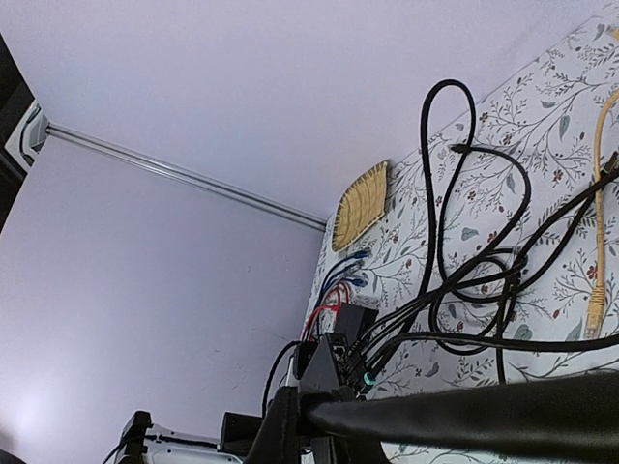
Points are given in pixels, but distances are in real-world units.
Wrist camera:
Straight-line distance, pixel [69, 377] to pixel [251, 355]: 52.6 centimeters.
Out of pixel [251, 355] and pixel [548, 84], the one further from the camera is pixel [251, 355].
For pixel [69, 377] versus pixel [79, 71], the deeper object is pixel [69, 377].
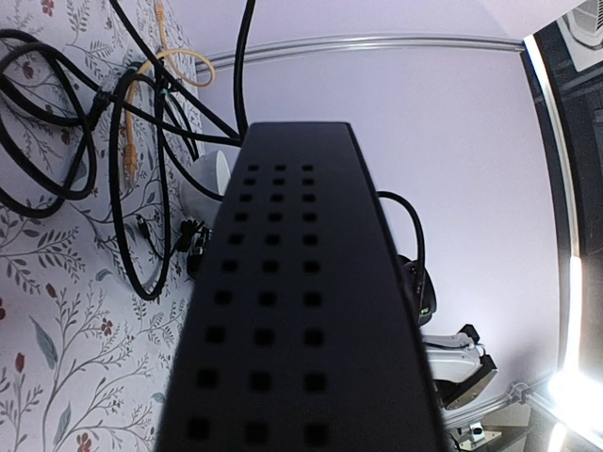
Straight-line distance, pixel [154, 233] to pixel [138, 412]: 18.6 centimeters.
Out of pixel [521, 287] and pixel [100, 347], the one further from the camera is pixel [521, 287].
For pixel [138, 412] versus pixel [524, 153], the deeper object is pixel [524, 153].
